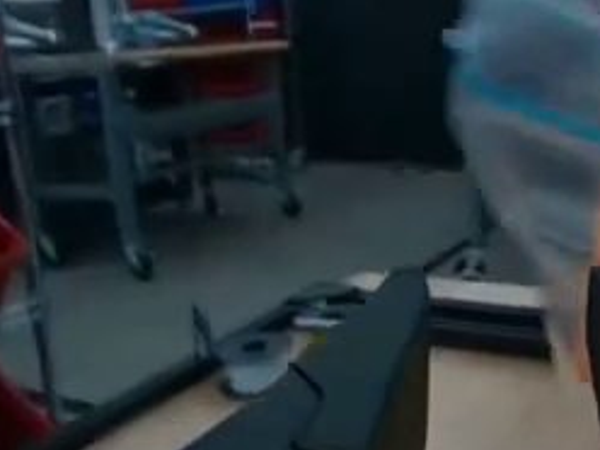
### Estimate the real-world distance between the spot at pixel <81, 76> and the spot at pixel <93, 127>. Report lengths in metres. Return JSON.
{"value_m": 0.319}

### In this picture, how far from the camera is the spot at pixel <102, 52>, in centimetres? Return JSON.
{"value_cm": 366.7}

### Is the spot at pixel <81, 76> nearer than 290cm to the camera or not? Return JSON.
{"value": false}

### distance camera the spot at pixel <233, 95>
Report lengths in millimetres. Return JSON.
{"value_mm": 4191}

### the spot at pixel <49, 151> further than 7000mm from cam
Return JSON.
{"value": false}

